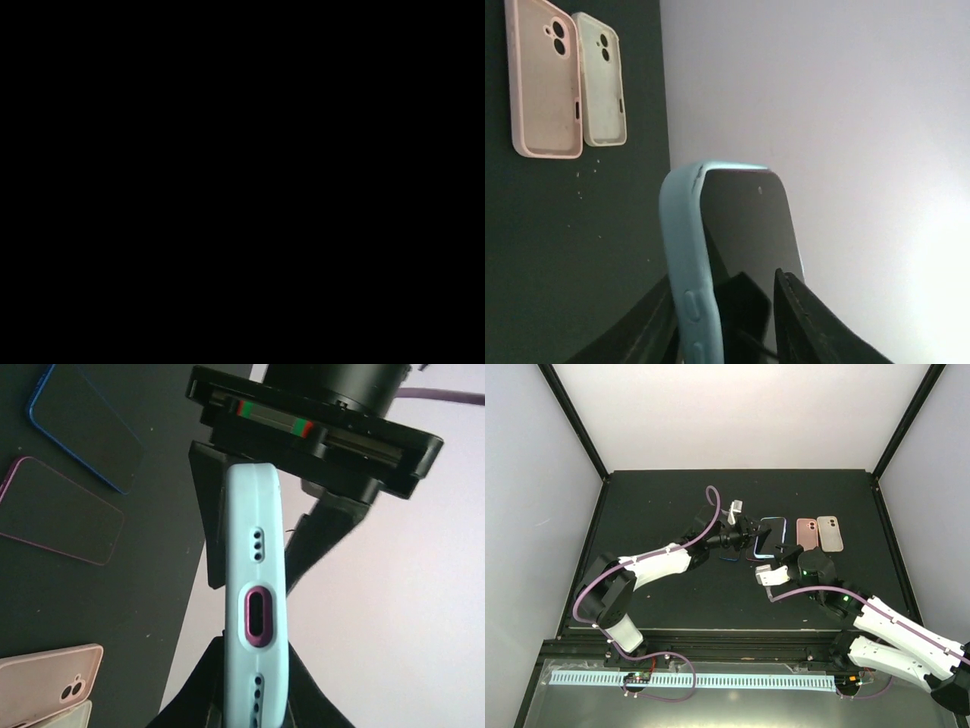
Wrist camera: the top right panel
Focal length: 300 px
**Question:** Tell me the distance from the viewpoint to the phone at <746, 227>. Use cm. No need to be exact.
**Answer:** 10

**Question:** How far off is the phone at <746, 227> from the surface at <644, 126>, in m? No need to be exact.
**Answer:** 0.43

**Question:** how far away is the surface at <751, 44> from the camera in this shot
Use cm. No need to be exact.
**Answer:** 59

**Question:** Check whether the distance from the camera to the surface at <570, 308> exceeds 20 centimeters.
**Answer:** yep

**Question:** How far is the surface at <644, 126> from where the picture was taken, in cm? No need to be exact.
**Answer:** 49

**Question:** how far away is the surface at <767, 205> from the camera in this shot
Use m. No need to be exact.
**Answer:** 0.12

